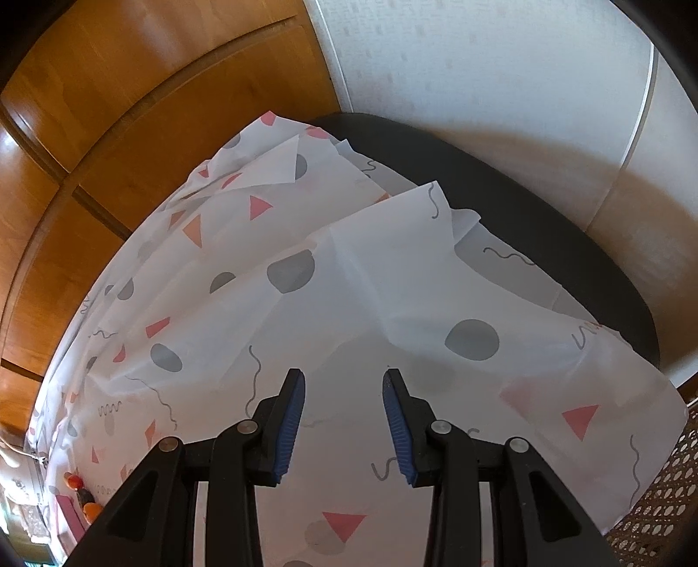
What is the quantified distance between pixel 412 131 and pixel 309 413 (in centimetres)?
31.7

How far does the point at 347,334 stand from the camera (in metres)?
0.174

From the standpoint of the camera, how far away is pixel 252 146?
0.771 ft

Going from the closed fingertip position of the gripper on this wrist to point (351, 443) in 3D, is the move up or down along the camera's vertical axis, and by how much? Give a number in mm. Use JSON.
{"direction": "down", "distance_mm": 51}

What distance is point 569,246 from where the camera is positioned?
166 mm

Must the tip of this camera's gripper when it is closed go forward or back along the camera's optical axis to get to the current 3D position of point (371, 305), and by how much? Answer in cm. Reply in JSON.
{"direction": "forward", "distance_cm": 2.3}

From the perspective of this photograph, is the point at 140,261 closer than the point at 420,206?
No

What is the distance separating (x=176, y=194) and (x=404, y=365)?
330 millimetres

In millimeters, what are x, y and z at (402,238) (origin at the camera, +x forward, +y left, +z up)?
(152, -35, 38)

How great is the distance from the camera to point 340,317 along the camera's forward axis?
0.166m

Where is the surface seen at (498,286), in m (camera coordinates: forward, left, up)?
(0.172, -0.113, 0.013)

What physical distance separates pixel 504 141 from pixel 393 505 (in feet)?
1.082

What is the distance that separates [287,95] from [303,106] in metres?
0.036

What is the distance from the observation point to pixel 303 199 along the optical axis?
239mm

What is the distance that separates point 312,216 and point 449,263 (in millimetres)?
126

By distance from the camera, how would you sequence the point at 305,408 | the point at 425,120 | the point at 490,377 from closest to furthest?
1. the point at 490,377
2. the point at 305,408
3. the point at 425,120

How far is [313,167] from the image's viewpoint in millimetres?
248

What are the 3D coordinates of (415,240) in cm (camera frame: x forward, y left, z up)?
(15.7, -4.4, 3.9)

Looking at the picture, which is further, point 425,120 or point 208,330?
point 425,120

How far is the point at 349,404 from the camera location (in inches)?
6.37

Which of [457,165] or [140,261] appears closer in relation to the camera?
[457,165]

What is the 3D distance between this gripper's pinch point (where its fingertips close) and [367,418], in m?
0.046

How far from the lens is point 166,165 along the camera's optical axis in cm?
26.4

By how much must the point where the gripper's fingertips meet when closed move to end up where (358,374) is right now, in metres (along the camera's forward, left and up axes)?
(0.038, -0.009, -0.009)

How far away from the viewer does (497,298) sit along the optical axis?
16.2cm

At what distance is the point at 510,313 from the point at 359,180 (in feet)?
0.597

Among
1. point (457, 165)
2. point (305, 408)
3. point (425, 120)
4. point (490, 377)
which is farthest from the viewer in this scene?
point (425, 120)
